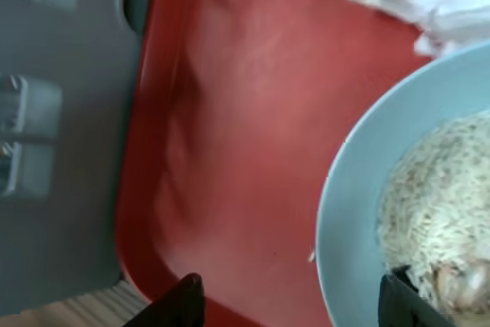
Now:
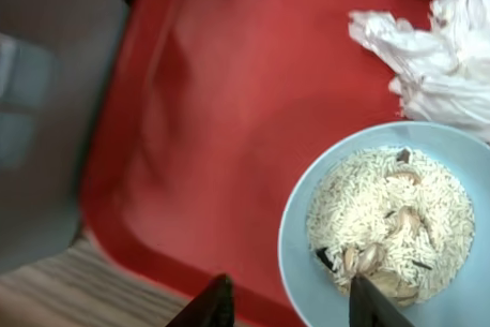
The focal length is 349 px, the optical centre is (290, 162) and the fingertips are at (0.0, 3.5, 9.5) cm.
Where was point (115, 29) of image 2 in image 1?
[130, 62]
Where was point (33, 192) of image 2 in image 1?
[68, 222]
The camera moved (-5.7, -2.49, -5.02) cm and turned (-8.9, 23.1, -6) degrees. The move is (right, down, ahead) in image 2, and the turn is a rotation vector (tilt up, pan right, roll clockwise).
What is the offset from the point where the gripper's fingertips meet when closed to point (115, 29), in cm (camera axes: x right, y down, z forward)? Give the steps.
Match in image 1: (130, 62)
Lens distortion: small
Corrected for the turn = (130, 62) rotated by (8.9, -23.1, 6) degrees = (-97, -84)
Parallax in x = -97 - 115 = -212 px
Pixels from centre = -97 - 290 = -387 px
Depth = (focal length * move right - pixels from centre * move ahead) / parallax = (349 * (-5.7) - (-387) * (-5.02)) / (-212) = (-1989.3 - 1942.74) / (-212) = -3932.04 / (-212) = 18.5 cm
Right of the camera = (x - centre x) * depth / focal length = (115 - 290) * 18.5 / 349 = -9.3 cm
Down from the camera = (y - centre y) * depth / focal length = (29 - 162) * 18.5 / 349 = -7.1 cm
From the fingertips = (right, down, depth) - fingertips = (-9.3, -7.1, 18.5) - (0.0, 3.5, 9.5) = (-9.3, -10.6, 9.0) cm
If I closed now, would that point be between the fingertips? no
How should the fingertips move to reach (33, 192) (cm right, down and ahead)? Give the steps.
Match in image 1: (68, 222)
Lens distortion: small
Corrected for the turn = (68, 222) rotated by (8.9, -23.1, 6) degrees = (-218, 138)
Parallax in x = -218 - 33 = -251 px
Pixels from centre = -218 - 290 = -508 px
Depth = (focal length * move right - pixels from centre * move ahead) / parallax = (349 * (-5.7) - (-508) * (-5.02)) / (-251) = (-1989.3 - 2550.16) / (-251) = -4539.46 / (-251) = 18.1 cm
Right of the camera ≈ -13.5 cm
Down from the camera ≈ 1.6 cm
From the fingertips = (right, down, depth) - fingertips = (-13.5, 1.6, 18.1) - (0.0, 3.5, 9.5) = (-13.5, -1.9, 8.6) cm
If I closed now, would that point be between the fingertips? no
